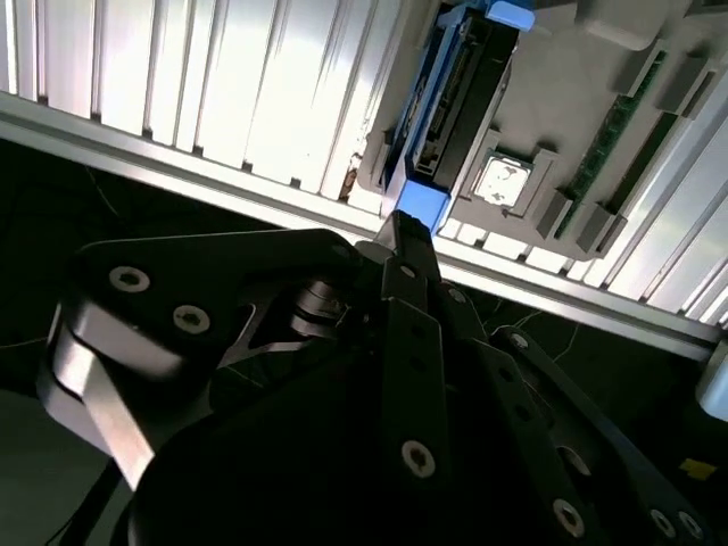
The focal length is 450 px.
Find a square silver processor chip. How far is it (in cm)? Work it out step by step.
Position in the image: (504, 176)
Edges: (492, 203), (511, 159)
Size in pixels = sqrt((511 - 492)^2 + (203 - 159)^2) = 48 px
Physical size: about 3.4 cm
Depth = focal length * physical size / size in pixels = 450 * 3.4 / 48 = 31.9 cm
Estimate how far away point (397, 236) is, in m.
0.151
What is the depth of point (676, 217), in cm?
36.1
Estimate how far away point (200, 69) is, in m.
0.324
